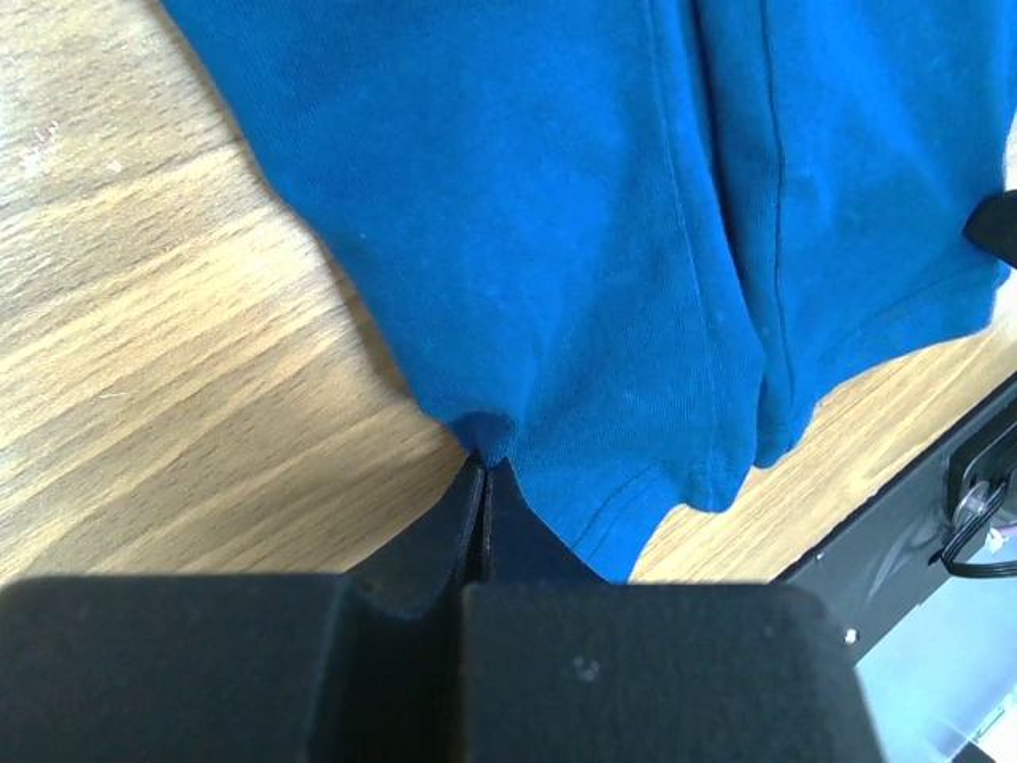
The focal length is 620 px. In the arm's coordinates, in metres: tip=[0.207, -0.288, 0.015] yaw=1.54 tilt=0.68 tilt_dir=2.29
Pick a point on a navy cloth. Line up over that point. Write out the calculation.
Navy cloth: pixel (626, 226)
Spot straight below the gripper: (486, 467)
Offset right in the picture ~ 0.035 m
Offset up in the picture ~ 0.054 m
Picture right, in the arm's axes = (cos(yaw), sin(yaw)) = (cos(1.54), sin(1.54)) = (0.031, 1.000)
Picture up, in the arm's axes = (-sin(yaw), cos(yaw)) = (-1.000, 0.031)
Move = offset right * picture right + offset up * picture up = 0.035 * (0.031, 1.000) + 0.054 * (-1.000, 0.031) = (-0.053, 0.037) m
Target = tip + move = (0.207, -0.288) + (-0.053, 0.037) = (0.154, -0.251) m
Length of the move = sqrt((-0.053)**2 + 0.037**2) = 0.065 m
Lined up before the move (within 0.02 m)? 0.065 >= 0.02, so no
